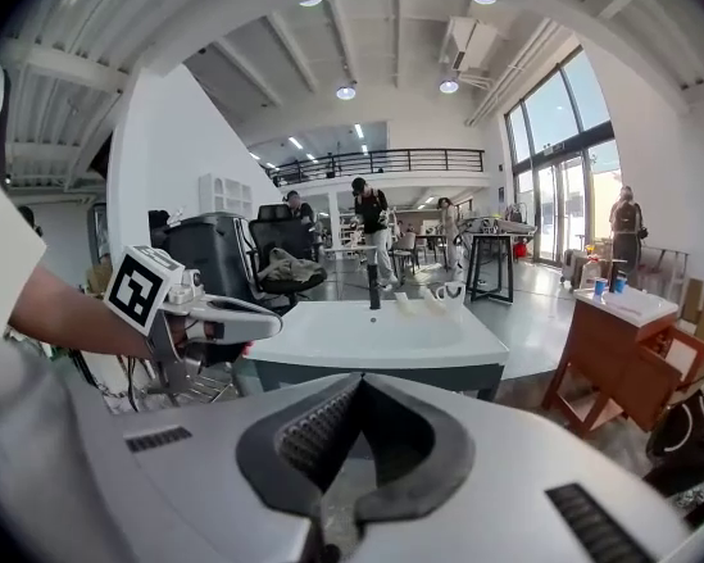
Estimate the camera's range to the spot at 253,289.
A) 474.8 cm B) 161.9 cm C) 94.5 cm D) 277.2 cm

B) 161.9 cm

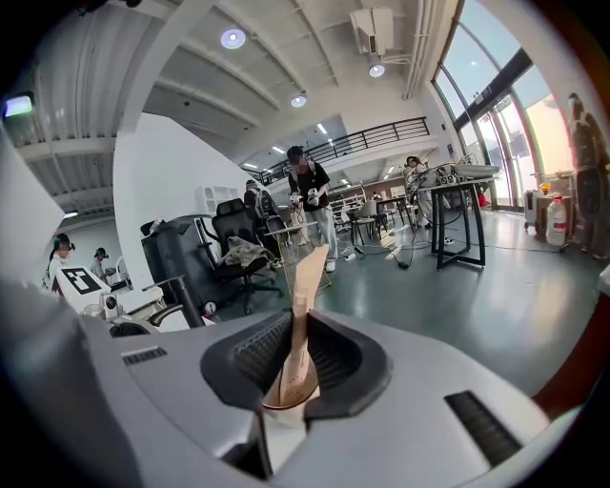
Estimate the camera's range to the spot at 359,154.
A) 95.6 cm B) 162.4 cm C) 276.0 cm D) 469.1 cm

D) 469.1 cm

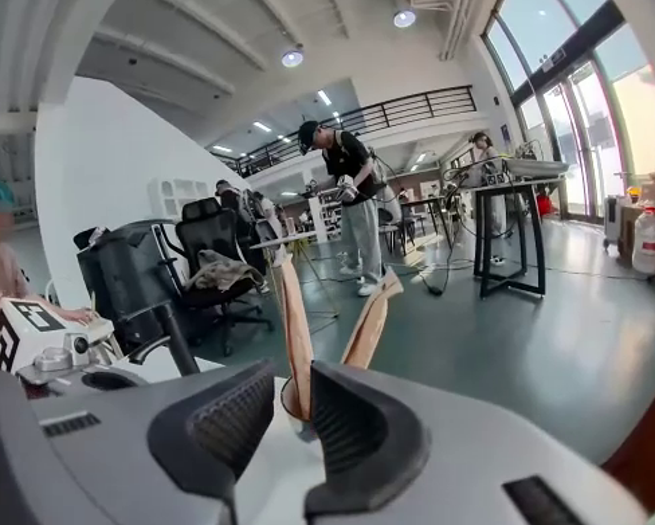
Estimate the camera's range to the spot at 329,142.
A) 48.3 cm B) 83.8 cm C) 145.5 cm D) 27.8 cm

C) 145.5 cm

